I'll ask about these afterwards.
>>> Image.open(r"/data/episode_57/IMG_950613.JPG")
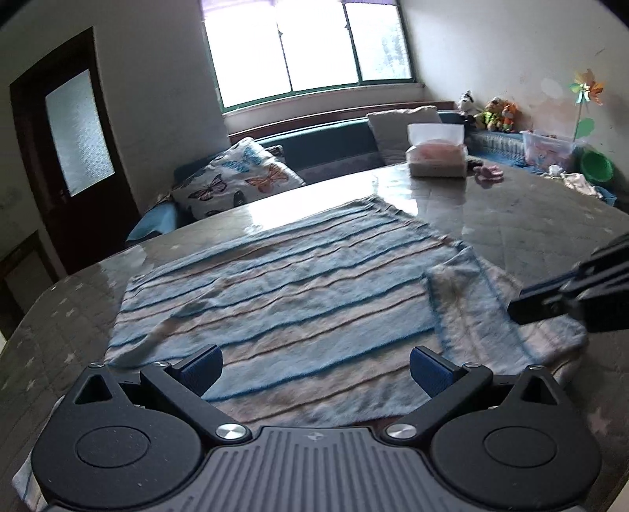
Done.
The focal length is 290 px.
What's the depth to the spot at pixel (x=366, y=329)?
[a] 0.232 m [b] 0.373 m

a

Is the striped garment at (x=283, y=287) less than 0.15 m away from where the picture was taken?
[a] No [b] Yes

a

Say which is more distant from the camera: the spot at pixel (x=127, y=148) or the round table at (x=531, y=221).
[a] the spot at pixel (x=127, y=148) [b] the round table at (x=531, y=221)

a

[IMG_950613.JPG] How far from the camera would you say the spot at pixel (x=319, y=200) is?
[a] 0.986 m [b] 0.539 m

b

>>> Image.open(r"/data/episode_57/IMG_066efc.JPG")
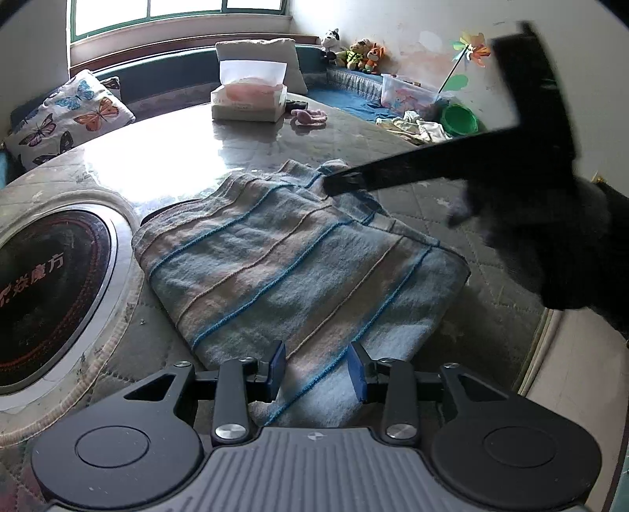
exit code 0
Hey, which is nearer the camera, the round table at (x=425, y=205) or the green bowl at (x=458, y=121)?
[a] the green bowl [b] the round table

b

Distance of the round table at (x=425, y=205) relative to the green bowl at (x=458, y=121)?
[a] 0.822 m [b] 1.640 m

b

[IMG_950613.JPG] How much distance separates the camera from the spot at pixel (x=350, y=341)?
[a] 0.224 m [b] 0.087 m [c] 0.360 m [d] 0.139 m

a

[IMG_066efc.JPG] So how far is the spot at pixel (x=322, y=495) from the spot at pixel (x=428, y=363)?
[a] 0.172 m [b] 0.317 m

a

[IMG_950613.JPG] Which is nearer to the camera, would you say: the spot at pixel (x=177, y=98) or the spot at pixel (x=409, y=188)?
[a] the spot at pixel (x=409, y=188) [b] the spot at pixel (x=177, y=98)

a

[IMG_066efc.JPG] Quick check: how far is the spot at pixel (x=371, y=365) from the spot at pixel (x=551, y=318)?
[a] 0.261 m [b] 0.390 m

a

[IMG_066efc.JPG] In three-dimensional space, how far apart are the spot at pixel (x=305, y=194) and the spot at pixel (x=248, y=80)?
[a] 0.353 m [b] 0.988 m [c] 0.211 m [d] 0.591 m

a

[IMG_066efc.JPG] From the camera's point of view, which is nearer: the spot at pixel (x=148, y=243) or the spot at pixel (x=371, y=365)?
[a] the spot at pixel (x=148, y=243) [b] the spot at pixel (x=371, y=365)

b

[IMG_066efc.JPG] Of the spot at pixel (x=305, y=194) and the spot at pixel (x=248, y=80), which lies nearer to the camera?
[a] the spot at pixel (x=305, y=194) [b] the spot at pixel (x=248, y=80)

a

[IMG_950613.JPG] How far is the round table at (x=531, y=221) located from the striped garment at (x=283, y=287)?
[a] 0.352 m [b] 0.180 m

a

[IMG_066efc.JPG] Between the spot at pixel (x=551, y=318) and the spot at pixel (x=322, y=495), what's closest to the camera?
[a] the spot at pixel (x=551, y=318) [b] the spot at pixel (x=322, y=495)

b

